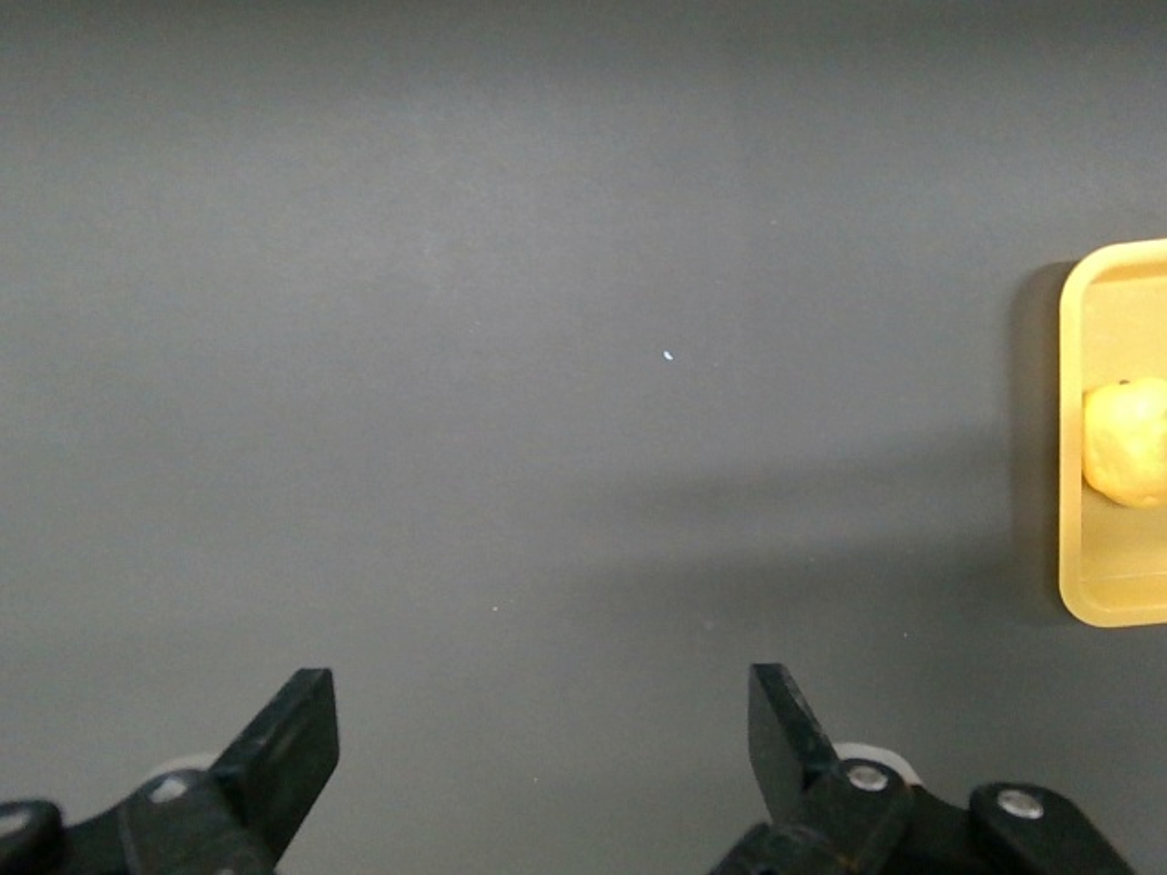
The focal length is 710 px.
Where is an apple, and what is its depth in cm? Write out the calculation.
Position in the image: (1124, 414)
Endpoints: (1125, 381), (1125, 504)
Apparent span = 504 - 381 = 123 px
Real span ≈ 8.2 cm
Depth = focal length × real span / apparent span = 710 × 8.2 / 123 = 47.3 cm
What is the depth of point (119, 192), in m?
0.484
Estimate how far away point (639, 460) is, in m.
0.510
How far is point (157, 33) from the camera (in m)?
0.468
